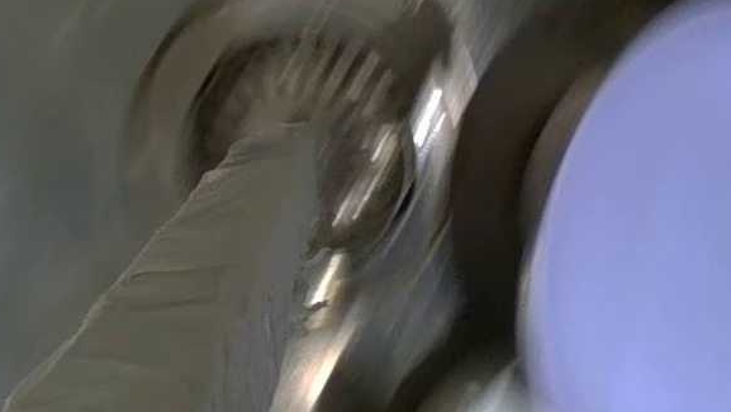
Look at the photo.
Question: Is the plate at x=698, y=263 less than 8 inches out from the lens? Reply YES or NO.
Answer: NO

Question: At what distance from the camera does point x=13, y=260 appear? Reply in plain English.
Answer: Point x=13, y=260 sits 10.7 inches from the camera.

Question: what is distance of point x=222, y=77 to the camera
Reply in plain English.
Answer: Seen from the camera, point x=222, y=77 lies at a depth of 11.6 inches.

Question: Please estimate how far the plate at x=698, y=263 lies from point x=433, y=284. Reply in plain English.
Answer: Taking depth into account, the plate at x=698, y=263 and point x=433, y=284 are 4.2 inches apart.

